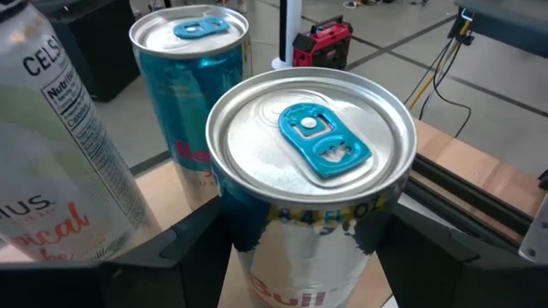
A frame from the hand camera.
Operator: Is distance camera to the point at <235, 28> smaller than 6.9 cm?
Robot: Nope.
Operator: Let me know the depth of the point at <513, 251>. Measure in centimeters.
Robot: 33.6 cm.
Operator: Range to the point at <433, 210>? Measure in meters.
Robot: 0.402 m.
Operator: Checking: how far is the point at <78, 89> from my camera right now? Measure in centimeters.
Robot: 10.6 cm.
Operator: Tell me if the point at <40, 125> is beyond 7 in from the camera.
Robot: Nope.
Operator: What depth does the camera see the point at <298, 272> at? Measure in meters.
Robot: 0.081 m.
